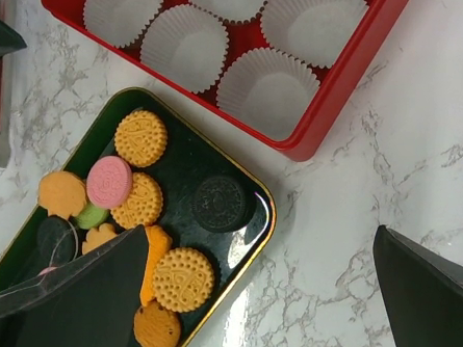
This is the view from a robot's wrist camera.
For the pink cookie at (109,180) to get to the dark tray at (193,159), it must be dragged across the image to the right.
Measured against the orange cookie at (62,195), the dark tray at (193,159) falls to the right in the image.
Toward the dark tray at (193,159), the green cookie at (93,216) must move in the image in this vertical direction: up.
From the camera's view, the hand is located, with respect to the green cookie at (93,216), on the right.
